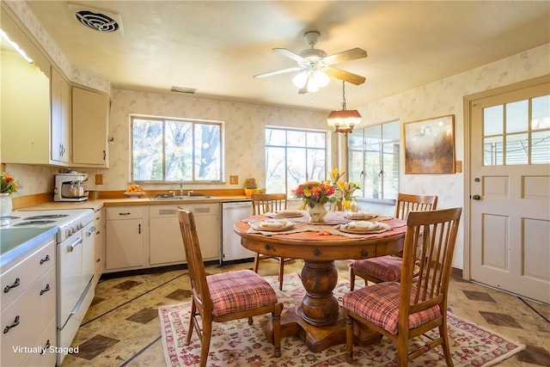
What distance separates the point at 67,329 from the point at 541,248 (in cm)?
395

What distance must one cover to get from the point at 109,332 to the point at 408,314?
212cm

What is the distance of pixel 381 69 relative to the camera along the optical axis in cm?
313

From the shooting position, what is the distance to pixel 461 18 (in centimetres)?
213

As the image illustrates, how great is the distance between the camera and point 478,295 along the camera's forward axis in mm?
2785

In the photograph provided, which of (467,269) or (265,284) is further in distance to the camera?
(467,269)

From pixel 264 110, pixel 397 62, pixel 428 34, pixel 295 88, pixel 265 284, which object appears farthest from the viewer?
pixel 264 110

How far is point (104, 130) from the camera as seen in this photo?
3.31 m

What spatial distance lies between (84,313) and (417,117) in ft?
14.1

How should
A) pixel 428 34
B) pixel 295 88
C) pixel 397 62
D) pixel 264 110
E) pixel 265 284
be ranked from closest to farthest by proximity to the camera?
pixel 265 284, pixel 428 34, pixel 397 62, pixel 295 88, pixel 264 110

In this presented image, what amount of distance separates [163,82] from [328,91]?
7.21ft

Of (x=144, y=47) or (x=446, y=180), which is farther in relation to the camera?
(x=446, y=180)

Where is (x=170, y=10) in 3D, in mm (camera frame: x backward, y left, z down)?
(-2027, 758, -1254)

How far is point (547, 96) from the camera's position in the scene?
2.59 metres

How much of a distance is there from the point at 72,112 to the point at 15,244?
239cm

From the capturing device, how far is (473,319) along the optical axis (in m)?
2.30

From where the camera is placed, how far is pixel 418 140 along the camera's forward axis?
12.4 ft

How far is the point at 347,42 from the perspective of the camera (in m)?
2.50

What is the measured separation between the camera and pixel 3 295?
1.06 metres

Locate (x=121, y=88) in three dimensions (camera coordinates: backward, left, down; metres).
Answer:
(-3.73, 2.05, -1.28)

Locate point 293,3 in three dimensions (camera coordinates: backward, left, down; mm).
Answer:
(-1935, -128, -1244)

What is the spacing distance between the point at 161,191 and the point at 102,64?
5.72ft

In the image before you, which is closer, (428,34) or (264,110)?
(428,34)
